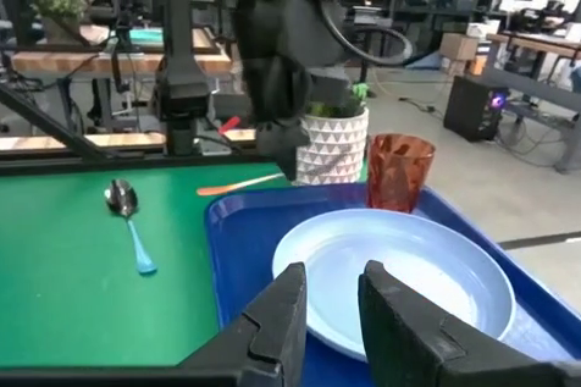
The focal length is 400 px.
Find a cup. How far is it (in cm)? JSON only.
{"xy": [400, 154], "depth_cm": 54.6}
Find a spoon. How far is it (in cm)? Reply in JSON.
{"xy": [119, 194], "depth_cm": 55.1}
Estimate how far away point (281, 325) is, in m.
0.070
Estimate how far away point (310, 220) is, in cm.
48.2
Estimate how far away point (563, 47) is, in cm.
291.2
